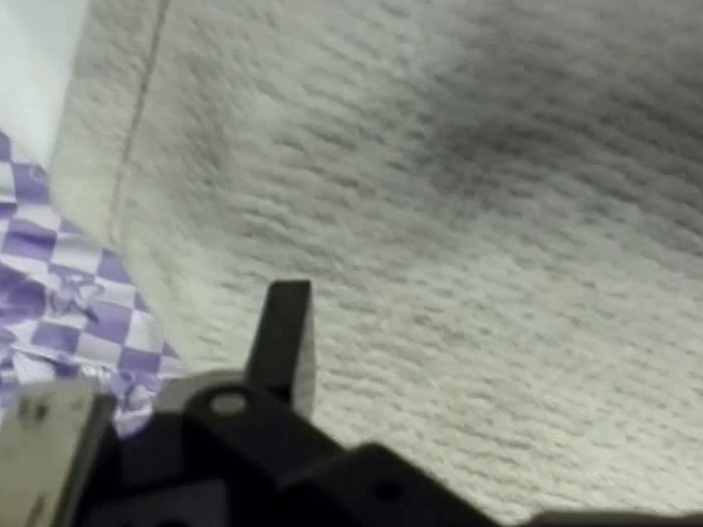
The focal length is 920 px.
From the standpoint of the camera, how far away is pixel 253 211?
18.7 cm

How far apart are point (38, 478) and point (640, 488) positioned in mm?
153

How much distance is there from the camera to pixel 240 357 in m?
0.206

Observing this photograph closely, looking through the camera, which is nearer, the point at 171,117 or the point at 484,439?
the point at 171,117

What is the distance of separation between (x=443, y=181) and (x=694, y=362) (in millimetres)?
66

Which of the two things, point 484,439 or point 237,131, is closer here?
point 237,131

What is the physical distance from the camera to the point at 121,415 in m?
0.355

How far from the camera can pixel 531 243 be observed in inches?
7.24

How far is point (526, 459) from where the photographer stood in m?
0.214

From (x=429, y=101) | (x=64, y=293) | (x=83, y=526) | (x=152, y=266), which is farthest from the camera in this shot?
(x=64, y=293)

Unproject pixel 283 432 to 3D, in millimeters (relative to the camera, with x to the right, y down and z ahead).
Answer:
(-8, 20, 111)

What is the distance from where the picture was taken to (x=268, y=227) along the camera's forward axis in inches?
7.43

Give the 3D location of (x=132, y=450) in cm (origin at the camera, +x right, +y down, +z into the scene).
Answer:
(-2.7, 2.3, 11.6)

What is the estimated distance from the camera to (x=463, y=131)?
0.171 metres

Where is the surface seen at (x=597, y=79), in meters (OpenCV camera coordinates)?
(0.043, -0.032, 0.159)

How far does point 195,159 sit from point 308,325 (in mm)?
55

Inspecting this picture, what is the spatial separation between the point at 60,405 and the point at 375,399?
10.4cm

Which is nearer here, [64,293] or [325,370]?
[325,370]

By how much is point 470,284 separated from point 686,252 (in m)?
0.044

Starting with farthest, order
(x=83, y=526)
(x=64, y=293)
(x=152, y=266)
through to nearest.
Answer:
1. (x=64, y=293)
2. (x=152, y=266)
3. (x=83, y=526)

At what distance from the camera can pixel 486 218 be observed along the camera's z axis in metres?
0.182

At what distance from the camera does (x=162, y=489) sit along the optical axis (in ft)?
0.375
